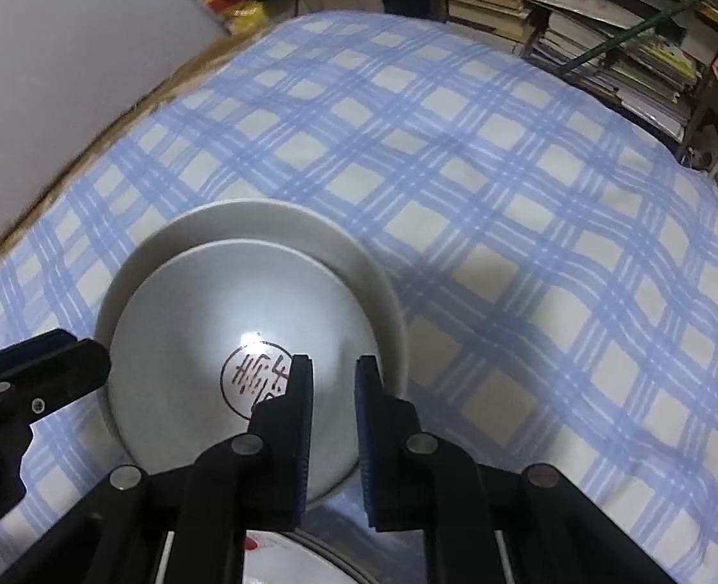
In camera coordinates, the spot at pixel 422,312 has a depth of 0.207 meters.
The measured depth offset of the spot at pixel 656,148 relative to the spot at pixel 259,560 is 0.095 meters.
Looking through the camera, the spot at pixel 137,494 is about 0.061 meters away.
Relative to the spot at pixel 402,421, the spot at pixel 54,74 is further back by 0.566 meters.
